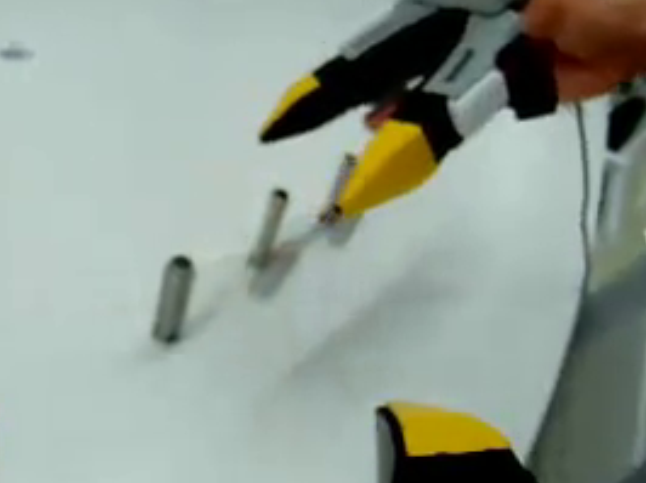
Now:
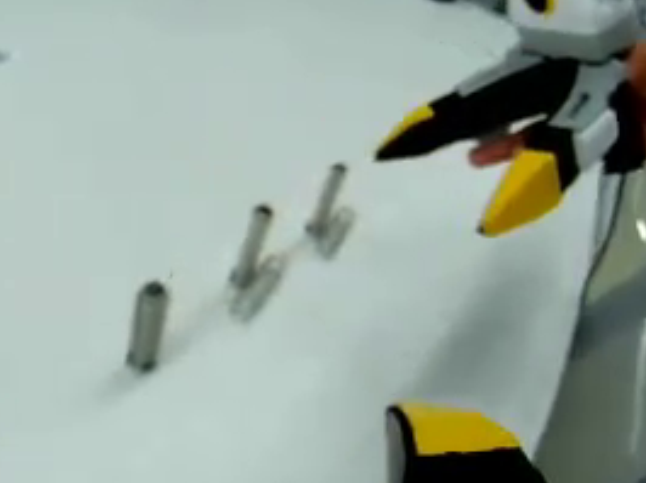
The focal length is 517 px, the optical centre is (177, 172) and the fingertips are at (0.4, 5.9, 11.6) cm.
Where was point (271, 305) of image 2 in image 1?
[287, 285]
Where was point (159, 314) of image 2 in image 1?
[184, 287]
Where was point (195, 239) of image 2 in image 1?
[209, 221]
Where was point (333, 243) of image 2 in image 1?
[346, 230]
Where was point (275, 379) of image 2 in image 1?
[292, 354]
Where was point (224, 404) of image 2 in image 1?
[244, 376]
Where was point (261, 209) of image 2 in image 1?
[278, 194]
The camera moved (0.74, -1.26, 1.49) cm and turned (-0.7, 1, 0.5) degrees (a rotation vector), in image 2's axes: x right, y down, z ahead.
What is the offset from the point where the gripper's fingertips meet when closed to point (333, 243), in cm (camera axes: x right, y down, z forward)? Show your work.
In image 1: (346, 230)
Lens distortion: small
Without the rotation = (346, 230) rotated by (0.7, -1, -0.5) degrees = (336, 222)
Disparity in y = 222 - 243 = -21 px
Pixels from centre = 222 - 172 = 50 px
Depth = (focal length · move down - pixels from centre · move ahead) / disparity = (517 · (-1.26) - 50 · 1.49) / (-21) = (-651.42 - 74.5) / (-21) = -725.92 / (-21) = 34.6 cm
Right of the camera ≈ 10.9 cm
Down from the camera ≈ 5.0 cm
Offset = (right, down, depth) - fingertips = (10.9, 5.0, 34.6) - (0.4, 5.9, 11.6) = (10.5, -0.9, 23.0) cm
Between the fingers? no
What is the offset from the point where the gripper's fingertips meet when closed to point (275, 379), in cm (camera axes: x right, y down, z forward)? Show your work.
In image 1: (292, 354)
Lens distortion: large, but it has little effect on this depth
Without the rotation = (292, 354) rotated by (0.7, -1, -0.5) degrees = (284, 345)
Disparity in y = 345 - 379 = -34 px
Pixels from centre = 345 - 172 = 173 px
Depth = (focal length · move down - pixels from centre · move ahead) / disparity = (517 · (-1.26) - 173 · 1.49) / (-34) = (-651.42 - 257.77) / (-34) = -909.19 / (-34) = 26.7 cm
Right of the camera ≈ 5.4 cm
Down from the camera ≈ 11.5 cm
Offset = (right, down, depth) - fingertips = (5.4, 11.5, 26.7) - (0.4, 5.9, 11.6) = (5.0, 5.6, 15.1) cm
Between the fingers? no
